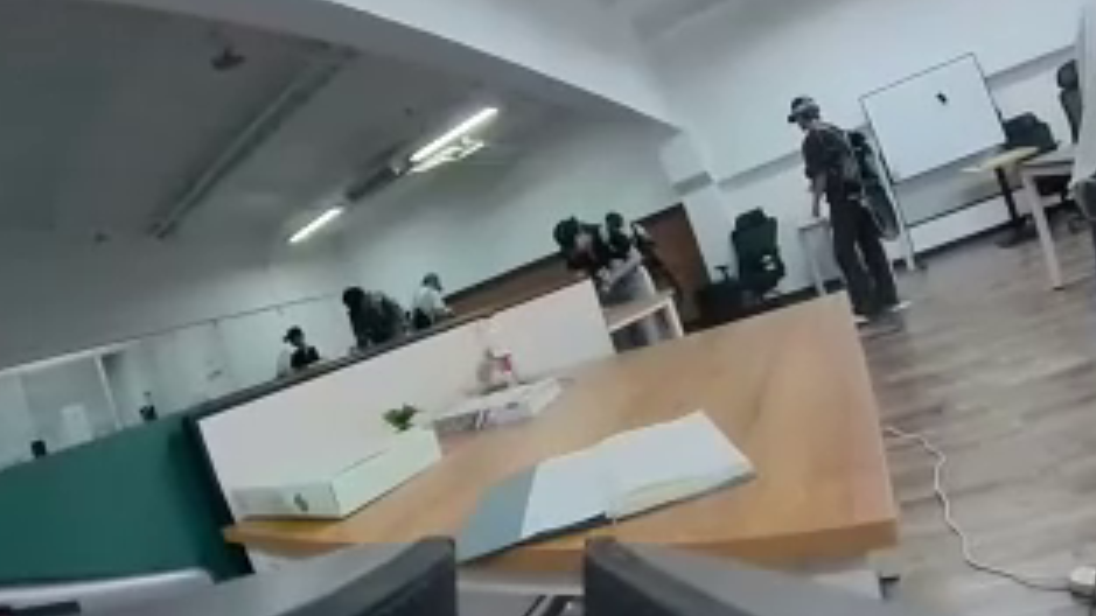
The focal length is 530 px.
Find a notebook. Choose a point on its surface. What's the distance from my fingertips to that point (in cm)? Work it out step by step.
Where the fingertips would meet: at (486, 534), depth: about 10.7 cm
Notebook: at (649, 467), depth: about 53.2 cm
Forward = object depth - fingertip depth = 53.2 - 10.7 = 42.5 cm
Right of the fingertips: about 14.3 cm
Down from the fingertips: about 13.9 cm
Straight-line distance = sqrt(forward^2 + right^2 + down^2) = sqrt(42.5^2 + 14.3^2 + 13.9^2) = 46.9 cm
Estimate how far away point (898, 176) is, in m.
4.294
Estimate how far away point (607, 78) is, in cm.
378.5
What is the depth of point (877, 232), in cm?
338.7
